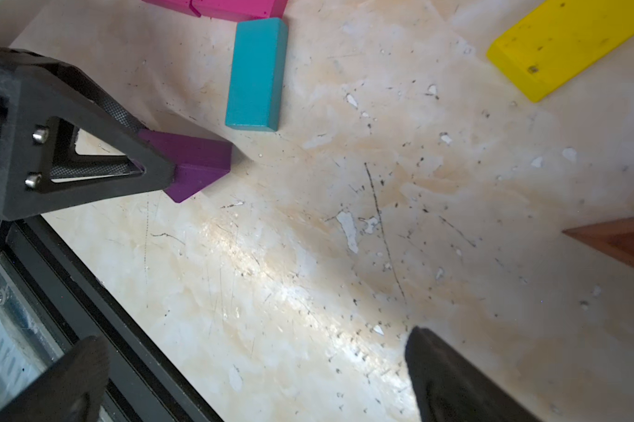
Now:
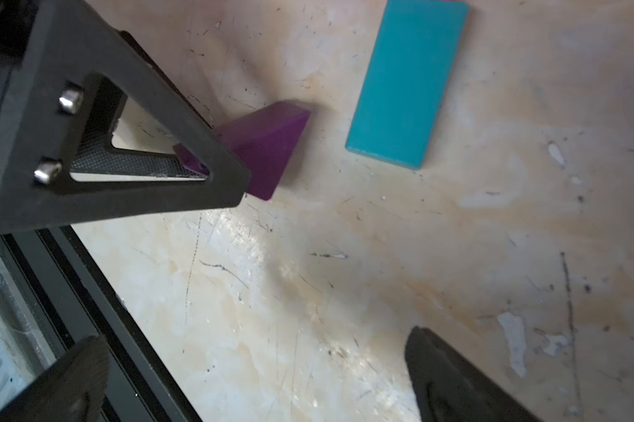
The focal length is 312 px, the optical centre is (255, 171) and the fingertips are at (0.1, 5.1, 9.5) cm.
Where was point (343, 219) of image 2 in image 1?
[238, 177]
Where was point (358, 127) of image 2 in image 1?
[230, 109]
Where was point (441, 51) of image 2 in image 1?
[269, 50]
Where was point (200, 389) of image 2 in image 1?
[161, 332]
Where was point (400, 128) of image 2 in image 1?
[253, 104]
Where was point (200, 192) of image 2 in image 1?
[139, 181]
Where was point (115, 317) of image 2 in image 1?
[97, 295]
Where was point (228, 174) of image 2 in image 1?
[156, 166]
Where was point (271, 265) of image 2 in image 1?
[197, 223]
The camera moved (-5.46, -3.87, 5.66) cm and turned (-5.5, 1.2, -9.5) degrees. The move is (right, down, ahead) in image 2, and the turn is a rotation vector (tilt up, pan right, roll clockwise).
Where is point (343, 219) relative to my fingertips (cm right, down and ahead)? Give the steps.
Match in image 1: (238, 177)
Lens distortion: small
Without the rotation = (238, 177) rotated by (5.5, -1.2, 9.5) degrees = (233, 144)
Disparity in x = 233 - 343 = -110 px
Pixels from centre = 233 - 255 = -22 px
Depth = (focal length · move right - pixels from centre · move ahead) / disparity = (312 · (-5.46) - (-22) · 5.66) / (-110) = (-1703.52 - (-124.52)) / (-110) = -1579 / (-110) = 14.4 cm
Right of the camera = (x - centre x) · depth / focal length = (343 - 255) · 14.4 / 312 = 4.1 cm
Down from the camera = (y - centre y) · depth / focal length = (219 - 171) · 14.4 / 312 = 2.2 cm
Offset = (right, down, depth) - fingertips = (4.1, 2.2, 14.4) - (0.1, 5.1, 9.5) = (4.0, -2.9, 4.9) cm
Would the fingertips close on that exact spot? no
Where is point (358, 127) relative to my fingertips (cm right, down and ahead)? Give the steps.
Match in image 1: (230, 109)
Lens distortion: small
Without the rotation = (230, 109) rotated by (5.5, -1.2, 9.5) degrees = (236, 73)
Disparity in x = 236 - 358 = -122 px
Pixels from centre = 236 - 255 = -19 px
Depth = (focal length · move right - pixels from centre · move ahead) / disparity = (312 · (-5.46) - (-19) · 5.66) / (-122) = (-1703.52 - (-107.54)) / (-122) = -1595.98 / (-122) = 13.1 cm
Right of the camera = (x - centre x) · depth / focal length = (358 - 255) · 13.1 / 312 = 4.3 cm
Down from the camera = (y - centre y) · depth / focal length = (127 - 171) · 13.1 / 312 = -1.8 cm
Offset = (right, down, depth) - fingertips = (4.3, -1.8, 13.1) - (0.1, 5.1, 9.5) = (4.2, -6.9, 3.6) cm
Would the fingertips close on that exact spot? no
